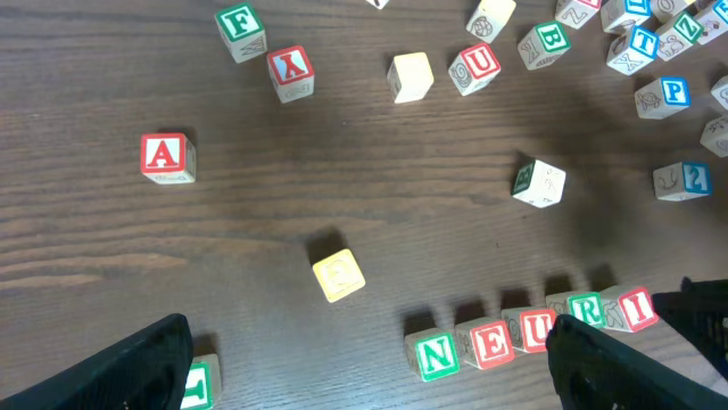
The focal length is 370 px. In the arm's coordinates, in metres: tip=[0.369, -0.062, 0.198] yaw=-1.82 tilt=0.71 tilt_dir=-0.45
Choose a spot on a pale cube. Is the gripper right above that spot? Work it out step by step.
Pale cube: at (684, 183)
Where the gripper would land: (318, 308)
Offset right in the picture ≈ 0.330 m
Offset up in the picture ≈ 0.115 m
Picture right, in the arm's axes = (cos(yaw), sin(yaw)) = (cos(-1.82), sin(-1.82)) = (-0.247, -0.969)
Picture up, in the arm's axes = (-sin(yaw), cos(yaw)) = (0.969, -0.247)
Move = offset right * picture right + offset up * picture up = 0.330 * (-0.247, -0.969) + 0.115 * (0.969, -0.247) = (0.030, -0.348) m
New position = tip + move = (0.369, -0.062) + (0.030, -0.348) = (0.399, -0.410) m
Distance to move = sqrt(0.030^2 + (-0.348)^2) = 0.349 m
Lined up (within 0.02 m)? 0.349 >= 0.02, so no
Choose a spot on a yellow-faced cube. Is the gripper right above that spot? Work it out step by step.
Yellow-faced cube: at (337, 271)
Where the gripper would land: (318, 308)
Offset right in the picture ≈ 0.011 m
Offset up in the picture ≈ 0.027 m
Picture right, in the arm's axes = (cos(yaw), sin(yaw)) = (cos(-1.82), sin(-1.82)) = (-0.247, -0.969)
Picture up, in the arm's axes = (-sin(yaw), cos(yaw)) = (0.969, -0.247)
Move = offset right * picture right + offset up * picture up = 0.011 * (-0.247, -0.969) + 0.027 * (0.969, -0.247) = (0.023, -0.017) m
New position = tip + move = (0.369, -0.062) + (0.023, -0.017) = (0.392, -0.079) m
Distance to move = sqrt(0.023^2 + (-0.017)^2) = 0.029 m
Lined up (within 0.02 m)? 0.029 >= 0.02, so no
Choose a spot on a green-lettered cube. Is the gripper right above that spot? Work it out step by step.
Green-lettered cube: at (241, 27)
Where the gripper would land: (318, 308)
Offset right in the picture ≈ -0.073 m
Offset up in the picture ≈ 0.219 m
Picture right, in the arm's axes = (cos(yaw), sin(yaw)) = (cos(-1.82), sin(-1.82)) = (-0.247, -0.969)
Picture up, in the arm's axes = (-sin(yaw), cos(yaw)) = (0.969, -0.247)
Move = offset right * picture right + offset up * picture up = -0.073 * (-0.247, -0.969) + 0.219 * (0.969, -0.247) = (0.230, 0.017) m
New position = tip + move = (0.369, -0.062) + (0.230, 0.017) = (0.599, -0.045) m
Distance to move = sqrt(0.230^2 + 0.017^2) = 0.231 m
Lined up (within 0.02 m)? 0.231 >= 0.02, so no
